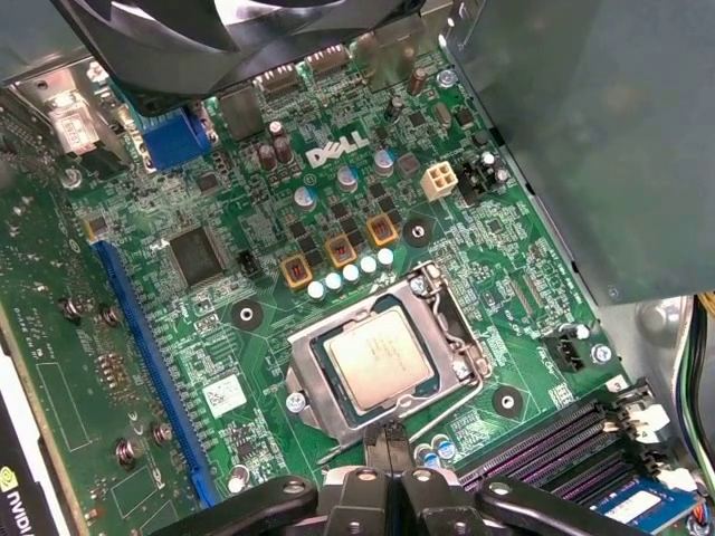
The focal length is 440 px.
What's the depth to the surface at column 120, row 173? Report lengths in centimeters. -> ~17.7 cm
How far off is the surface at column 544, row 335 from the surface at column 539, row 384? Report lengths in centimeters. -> ~2.0 cm
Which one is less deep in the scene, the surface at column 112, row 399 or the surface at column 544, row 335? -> the surface at column 112, row 399
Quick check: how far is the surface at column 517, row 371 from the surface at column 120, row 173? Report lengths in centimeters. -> ~17.9 cm
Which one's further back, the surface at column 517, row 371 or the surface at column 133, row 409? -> the surface at column 517, row 371
